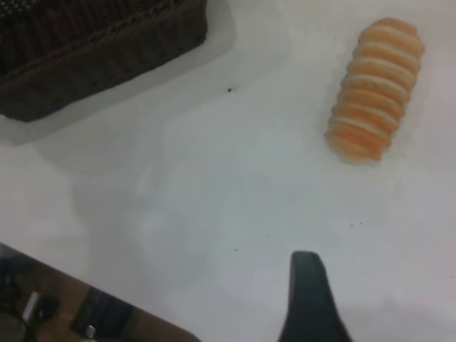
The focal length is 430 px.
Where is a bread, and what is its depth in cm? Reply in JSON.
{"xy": [373, 90], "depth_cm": 39.8}
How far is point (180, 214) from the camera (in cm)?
43.8
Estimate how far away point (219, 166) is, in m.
0.45
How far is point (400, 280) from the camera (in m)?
0.38
